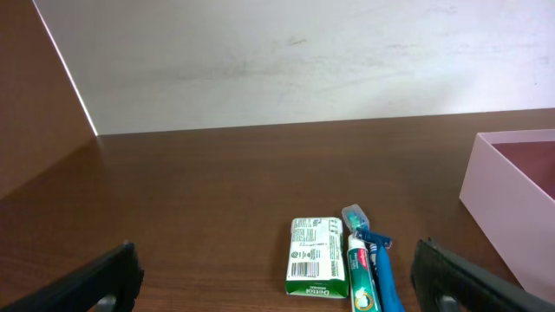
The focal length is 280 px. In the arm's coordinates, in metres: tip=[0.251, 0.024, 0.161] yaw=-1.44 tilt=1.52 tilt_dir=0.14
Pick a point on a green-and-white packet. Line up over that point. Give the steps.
Green-and-white packet: at (316, 258)
Going straight down, the gripper lands: below the image
Offset right in the image ≈ 0.023 m
Offset up in the image ≈ 0.118 m
Image right, in the arm's axes = (cos(yaw), sin(yaw)) = (cos(-1.44), sin(-1.44)) = (0.130, -0.991)
Image up, in the arm's axes = (-sin(yaw), cos(yaw)) = (0.991, 0.130)
Move = offset right · image right + offset up · image up = 0.023 · (0.130, -0.991) + 0.118 · (0.991, 0.130) = (0.120, -0.007) m
Target = tip + move = (0.251, 0.024) + (0.120, -0.007) = (0.371, 0.017) m
Distance to move = √(0.120² + (-0.007)²) = 0.120 m
Lined up before moving (within 0.02 m)? 0.120 ≥ 0.02, so no
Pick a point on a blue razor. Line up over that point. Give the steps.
Blue razor: at (382, 269)
Going straight down, the gripper lands: below the image
Offset right in the image ≈ 0.082 m
Offset up in the image ≈ 0.110 m
Image right, in the arm's axes = (cos(yaw), sin(yaw)) = (cos(-1.44), sin(-1.44)) = (0.130, -0.991)
Image up, in the arm's axes = (-sin(yaw), cos(yaw)) = (0.991, 0.130)
Move = offset right · image right + offset up · image up = 0.082 · (0.130, -0.991) + 0.110 · (0.991, 0.130) = (0.120, -0.067) m
Target = tip + move = (0.251, 0.024) + (0.120, -0.067) = (0.371, -0.043) m
Distance to move = √(0.120² + (-0.067)²) = 0.137 m
Lined up before moving (within 0.02 m)? 0.137 ≥ 0.02, so no
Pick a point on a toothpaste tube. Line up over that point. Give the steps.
Toothpaste tube: at (362, 279)
Going straight down, the gripper lands: below the image
Offset right in the image ≈ 0.062 m
Offset up in the image ≈ 0.102 m
Image right, in the arm's axes = (cos(yaw), sin(yaw)) = (cos(-1.44), sin(-1.44)) = (0.130, -0.991)
Image up, in the arm's axes = (-sin(yaw), cos(yaw)) = (0.991, 0.130)
Move = offset right · image right + offset up · image up = 0.062 · (0.130, -0.991) + 0.102 · (0.991, 0.130) = (0.109, -0.048) m
Target = tip + move = (0.251, 0.024) + (0.109, -0.048) = (0.360, -0.024) m
Distance to move = √(0.109² + (-0.048)²) = 0.119 m
Lined up before moving (within 0.02 m)? 0.119 ≥ 0.02, so no
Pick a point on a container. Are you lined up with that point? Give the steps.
Container: at (512, 195)
Going straight down, the gripper lands: below the image
Offset right in the image ≈ 0.206 m
Offset up in the image ≈ 0.141 m
Image right, in the arm's axes = (cos(yaw), sin(yaw)) = (cos(-1.44), sin(-1.44)) = (0.130, -0.991)
Image up, in the arm's axes = (-sin(yaw), cos(yaw)) = (0.991, 0.130)
Move = offset right · image right + offset up · image up = 0.206 · (0.130, -0.991) + 0.141 · (0.991, 0.130) = (0.167, -0.186) m
Target = tip + move = (0.251, 0.024) + (0.167, -0.186) = (0.418, -0.162) m
Distance to move = √(0.167² + (-0.186)²) = 0.250 m
Lined up (within 0.02 m)? 0.250 ≥ 0.02, so no
